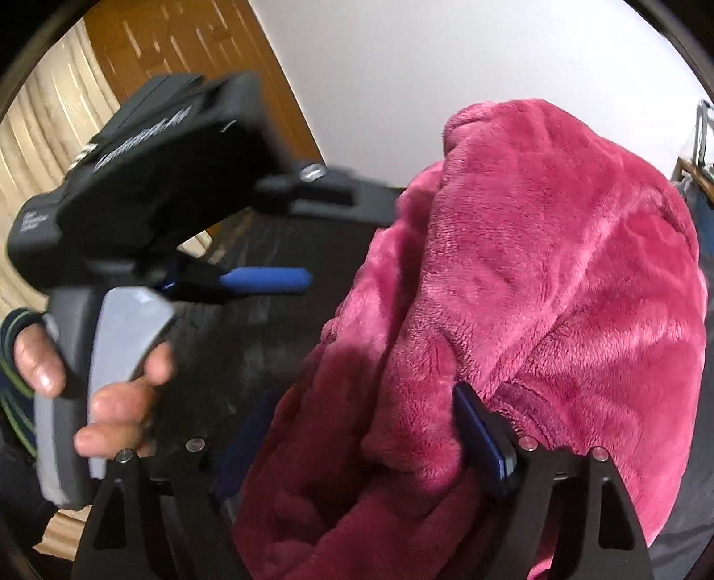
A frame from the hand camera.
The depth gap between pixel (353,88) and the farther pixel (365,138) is 25.6 centimetres.
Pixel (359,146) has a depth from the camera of 139.9 centimetres.
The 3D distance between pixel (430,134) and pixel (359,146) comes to 42.6 centimetres.
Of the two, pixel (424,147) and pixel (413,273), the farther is pixel (424,147).
